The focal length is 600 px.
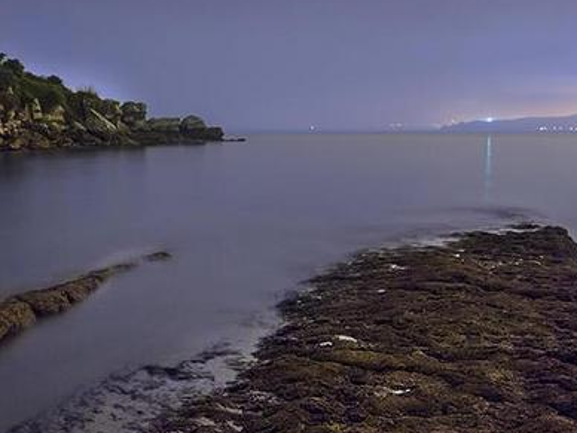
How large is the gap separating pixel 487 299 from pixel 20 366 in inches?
303

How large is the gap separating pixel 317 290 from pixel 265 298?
111 centimetres

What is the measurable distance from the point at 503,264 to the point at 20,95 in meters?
63.1

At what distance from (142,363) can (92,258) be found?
809 centimetres

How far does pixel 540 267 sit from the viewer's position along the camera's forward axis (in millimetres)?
13557

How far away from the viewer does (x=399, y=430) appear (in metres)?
5.88

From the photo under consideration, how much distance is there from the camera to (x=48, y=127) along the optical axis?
68.0 meters

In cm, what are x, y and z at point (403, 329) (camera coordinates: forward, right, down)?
(904, 170, 170)

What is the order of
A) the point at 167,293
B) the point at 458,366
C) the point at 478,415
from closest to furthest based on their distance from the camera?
1. the point at 478,415
2. the point at 458,366
3. the point at 167,293

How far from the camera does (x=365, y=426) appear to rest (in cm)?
596

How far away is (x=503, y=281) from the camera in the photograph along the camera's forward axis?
39.3ft

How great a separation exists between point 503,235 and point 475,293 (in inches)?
305

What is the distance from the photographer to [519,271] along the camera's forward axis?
43.1 feet

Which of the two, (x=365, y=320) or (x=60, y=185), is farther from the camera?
(x=60, y=185)

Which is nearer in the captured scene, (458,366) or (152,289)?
(458,366)

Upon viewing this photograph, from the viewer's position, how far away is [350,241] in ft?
62.5

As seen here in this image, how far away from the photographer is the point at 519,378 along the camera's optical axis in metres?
7.14

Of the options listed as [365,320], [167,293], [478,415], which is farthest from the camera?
[167,293]

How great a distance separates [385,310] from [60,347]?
17.5ft

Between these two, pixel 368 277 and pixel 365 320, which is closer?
pixel 365 320

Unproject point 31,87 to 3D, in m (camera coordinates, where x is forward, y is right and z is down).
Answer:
(68.81, -30.28, -15.23)

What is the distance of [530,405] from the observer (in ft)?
21.1

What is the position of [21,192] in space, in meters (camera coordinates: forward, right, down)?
(29.84, -13.76, -1.21)
